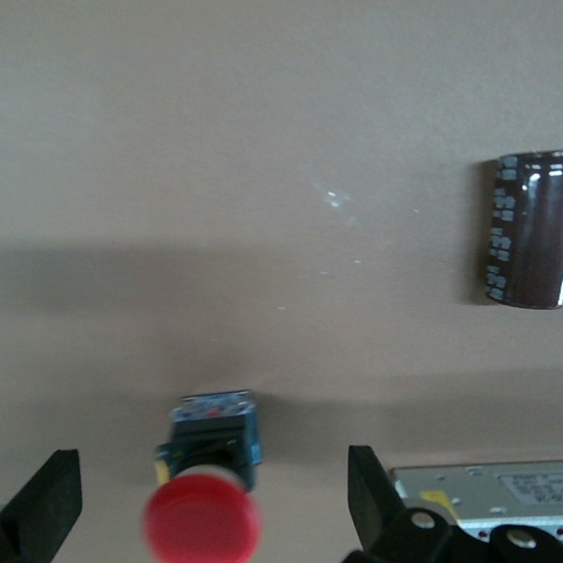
[request] Compute the distance between the fingertips and the red-capped push-button at [204, 493]. Tell me briefly.
[reply] Approximately 2.2 cm.
